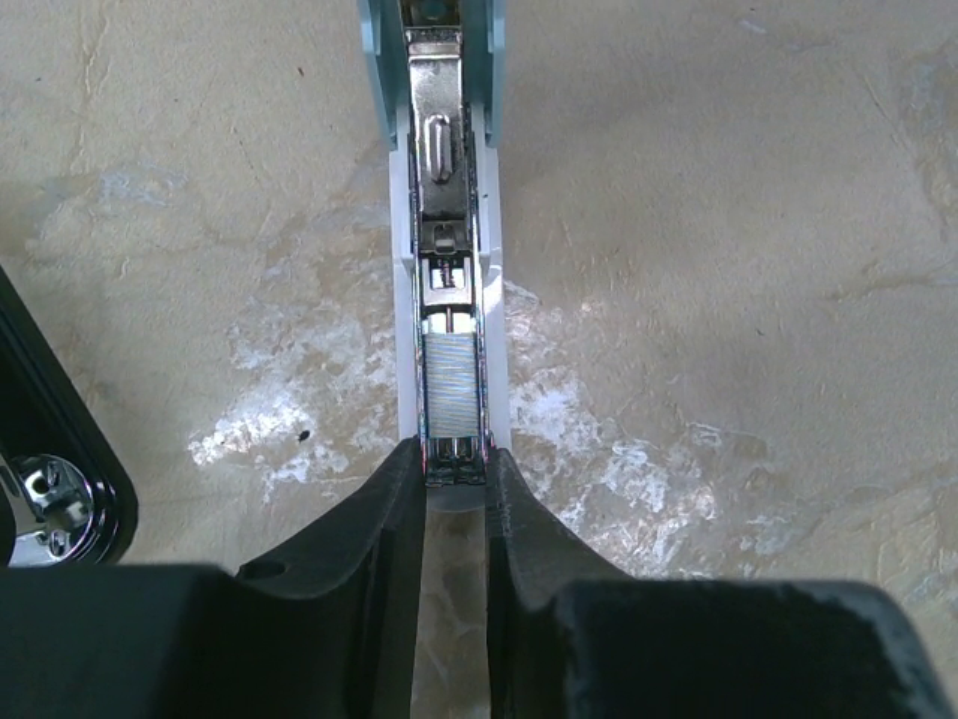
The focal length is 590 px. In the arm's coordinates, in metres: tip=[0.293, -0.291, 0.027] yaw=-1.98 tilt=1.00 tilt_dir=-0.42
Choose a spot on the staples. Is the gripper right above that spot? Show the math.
Staples: at (449, 393)
Going straight down, the gripper lands at: (456, 460)
Offset right in the image ~ -0.002 m
Offset up in the image ~ 0.017 m
Image right, in the arm's axes = (cos(yaw), sin(yaw)) = (cos(-1.98), sin(-1.98)) = (-0.398, -0.917)
Image up, in the arm's axes = (-sin(yaw), cos(yaw)) = (0.917, -0.398)
Move = offset right * image right + offset up * image up = -0.002 * (-0.398, -0.917) + 0.017 * (0.917, -0.398) = (0.016, -0.005) m
New position = tip + move = (0.293, -0.291) + (0.016, -0.005) = (0.309, -0.296) m
Distance to move = sqrt(0.016**2 + (-0.005)**2) = 0.017 m
Lined up (within 0.02 m)? 0.017 < 0.02, so yes
